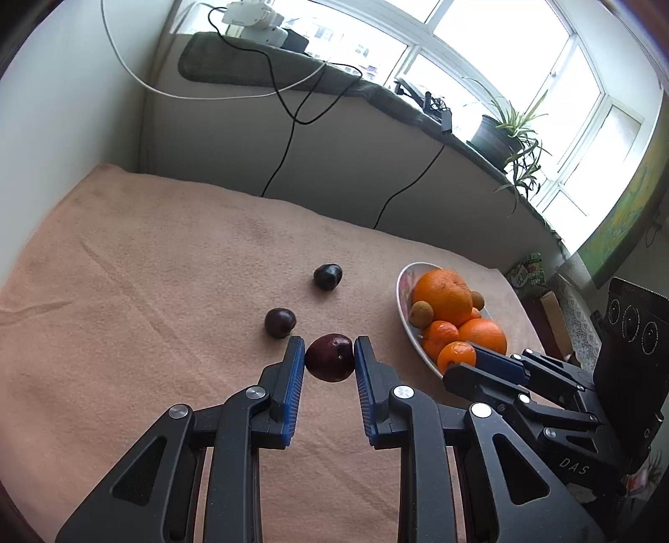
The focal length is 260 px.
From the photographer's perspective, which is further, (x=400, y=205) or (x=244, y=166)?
(x=400, y=205)

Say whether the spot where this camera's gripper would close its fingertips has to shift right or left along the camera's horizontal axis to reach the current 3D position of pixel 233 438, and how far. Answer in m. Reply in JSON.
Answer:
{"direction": "left", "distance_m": 0.026}

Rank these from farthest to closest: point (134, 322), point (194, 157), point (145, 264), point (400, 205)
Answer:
point (400, 205) → point (194, 157) → point (145, 264) → point (134, 322)

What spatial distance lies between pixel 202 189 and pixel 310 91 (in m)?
0.229

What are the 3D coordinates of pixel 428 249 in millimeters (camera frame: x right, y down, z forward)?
(172, -48, 422)

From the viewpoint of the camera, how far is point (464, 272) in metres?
0.434

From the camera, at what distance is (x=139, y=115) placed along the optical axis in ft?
0.912

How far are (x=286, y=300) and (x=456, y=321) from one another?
175 millimetres

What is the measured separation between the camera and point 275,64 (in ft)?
0.929

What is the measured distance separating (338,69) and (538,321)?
3.287 ft

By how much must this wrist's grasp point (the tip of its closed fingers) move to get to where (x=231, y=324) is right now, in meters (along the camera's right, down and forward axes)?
(-0.076, 0.002, 0.058)

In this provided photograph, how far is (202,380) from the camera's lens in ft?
0.490

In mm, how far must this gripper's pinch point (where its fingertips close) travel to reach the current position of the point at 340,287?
139

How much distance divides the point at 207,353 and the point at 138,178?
0.803ft

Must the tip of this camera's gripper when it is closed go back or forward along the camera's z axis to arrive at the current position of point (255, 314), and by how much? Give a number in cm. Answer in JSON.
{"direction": "forward", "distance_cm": 7.3}

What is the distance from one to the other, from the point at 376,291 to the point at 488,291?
0.304 meters

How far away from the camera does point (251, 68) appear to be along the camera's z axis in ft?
0.922

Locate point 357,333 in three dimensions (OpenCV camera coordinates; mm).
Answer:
(27, 53, 238)

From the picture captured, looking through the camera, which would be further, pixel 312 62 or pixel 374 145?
pixel 374 145

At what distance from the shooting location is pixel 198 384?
146 millimetres

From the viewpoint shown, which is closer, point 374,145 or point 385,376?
point 385,376

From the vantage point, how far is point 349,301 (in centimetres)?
25.9

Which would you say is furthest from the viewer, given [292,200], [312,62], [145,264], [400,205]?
[400,205]

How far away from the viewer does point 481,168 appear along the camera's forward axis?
48.1cm

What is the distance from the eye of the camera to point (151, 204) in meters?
0.224

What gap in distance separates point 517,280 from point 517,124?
23.00 inches

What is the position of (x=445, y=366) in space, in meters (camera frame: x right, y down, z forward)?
(0.069, 0.053, 0.135)
